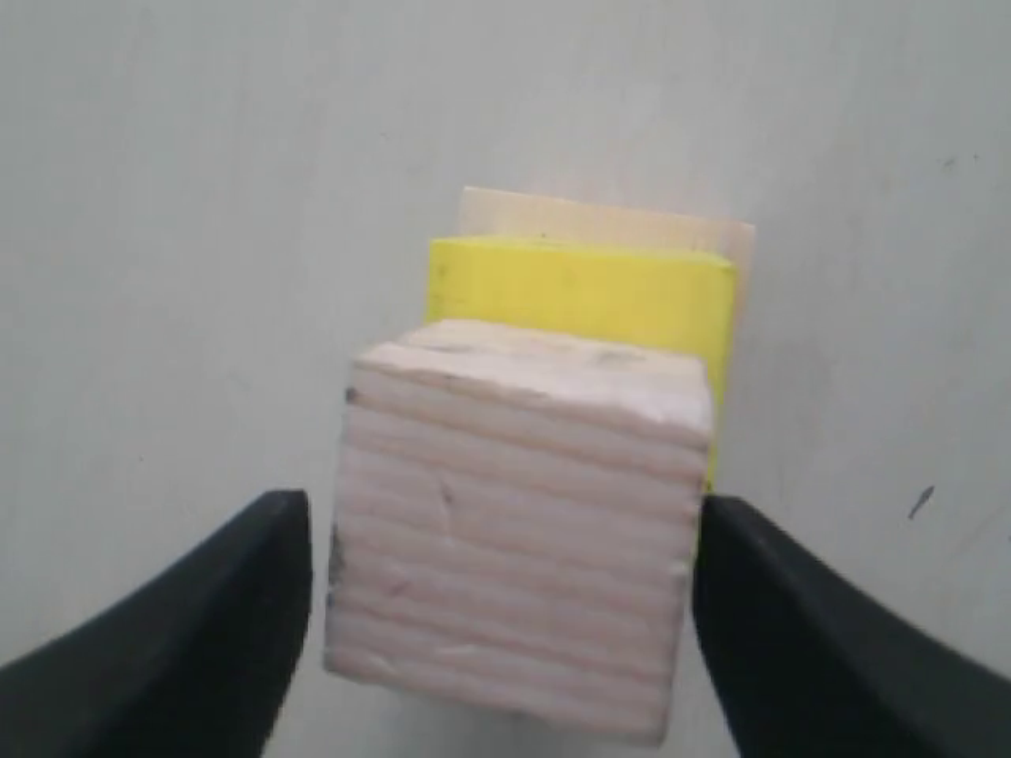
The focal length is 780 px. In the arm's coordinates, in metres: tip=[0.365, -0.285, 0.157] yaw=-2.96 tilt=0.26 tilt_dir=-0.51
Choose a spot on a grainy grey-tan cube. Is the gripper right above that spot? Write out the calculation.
Grainy grey-tan cube: at (515, 539)
Going straight down, the gripper lands at: (513, 551)
Gap right in the image ≈ 0.003 m
Gap up in the image ≈ 0.011 m
Image right, in the arm's axes = (cos(yaw), sin(yaw)) = (cos(-2.96), sin(-2.96)) = (-0.984, -0.181)
Image up, in the arm's axes = (-sin(yaw), cos(yaw)) = (0.181, -0.984)
Move = gap right × image right + gap up × image up = 0.003 × (-0.984, -0.181) + 0.011 × (0.181, -0.984) = (-0.001, -0.011) m
Goal = tip + move = (0.365, -0.285) + (-0.001, -0.011) = (0.364, -0.296) m
Length of the move = √((-0.001)² + (-0.011)²) = 0.011 m
Lined up (within 0.02 m)? 0.011 < 0.02, so yes
